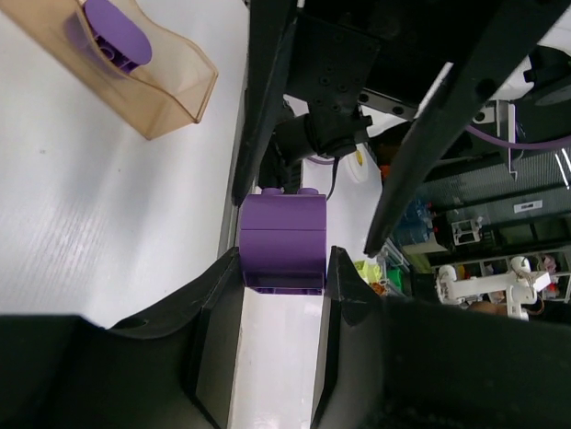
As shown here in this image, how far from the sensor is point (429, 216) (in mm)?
4019

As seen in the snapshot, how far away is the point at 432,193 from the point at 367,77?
173.52 inches

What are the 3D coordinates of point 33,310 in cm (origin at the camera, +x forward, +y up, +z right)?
(23.3, -6.3, -16.6)

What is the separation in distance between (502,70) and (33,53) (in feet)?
1.028

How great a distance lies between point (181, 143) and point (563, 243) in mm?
4481

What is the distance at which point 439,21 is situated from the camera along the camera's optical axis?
0.144 m

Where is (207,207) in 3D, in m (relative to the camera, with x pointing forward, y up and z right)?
(0.404, 0.008, -0.087)

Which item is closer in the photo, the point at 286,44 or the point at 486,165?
the point at 286,44

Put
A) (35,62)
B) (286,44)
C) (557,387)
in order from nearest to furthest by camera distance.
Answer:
1. (557,387)
2. (286,44)
3. (35,62)

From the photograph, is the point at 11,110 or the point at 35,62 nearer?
the point at 11,110

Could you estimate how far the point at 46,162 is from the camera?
0.262 metres

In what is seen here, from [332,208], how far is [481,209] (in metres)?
3.980

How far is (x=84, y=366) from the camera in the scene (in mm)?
42

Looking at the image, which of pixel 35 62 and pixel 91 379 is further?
pixel 35 62

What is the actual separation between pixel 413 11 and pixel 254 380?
1.240 feet

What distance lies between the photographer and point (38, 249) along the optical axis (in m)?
0.244

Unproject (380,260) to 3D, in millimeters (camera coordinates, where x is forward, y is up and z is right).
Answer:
(901, -116, 236)

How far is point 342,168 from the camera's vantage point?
83.0 centimetres

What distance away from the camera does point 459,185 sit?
4139 mm

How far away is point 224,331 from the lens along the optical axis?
106 mm

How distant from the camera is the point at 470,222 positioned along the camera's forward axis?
4.145 metres

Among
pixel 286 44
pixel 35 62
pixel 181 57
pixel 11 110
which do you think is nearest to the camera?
pixel 286 44

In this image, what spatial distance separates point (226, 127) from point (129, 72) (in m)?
0.162
